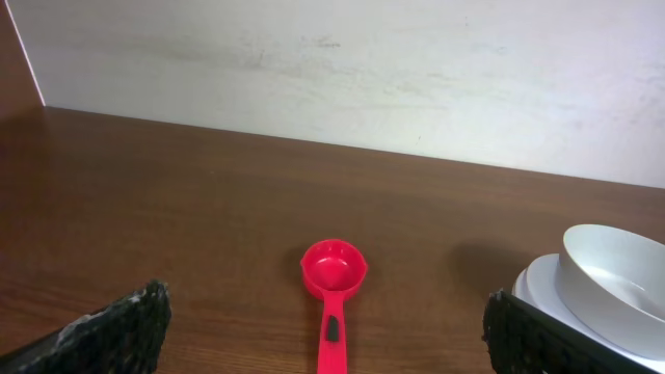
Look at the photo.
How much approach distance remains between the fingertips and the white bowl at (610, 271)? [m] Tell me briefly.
About 0.181 meters.
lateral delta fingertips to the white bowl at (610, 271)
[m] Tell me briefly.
That's 0.266 meters to the right.
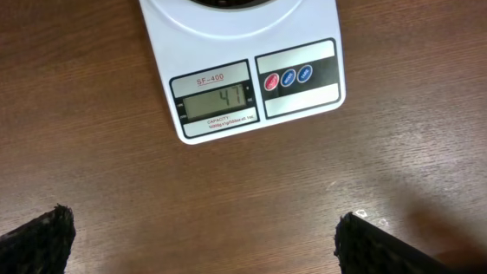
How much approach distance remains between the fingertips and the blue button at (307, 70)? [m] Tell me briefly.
About 0.165 meters.
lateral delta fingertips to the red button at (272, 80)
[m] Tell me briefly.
That's 0.053 meters to the right.
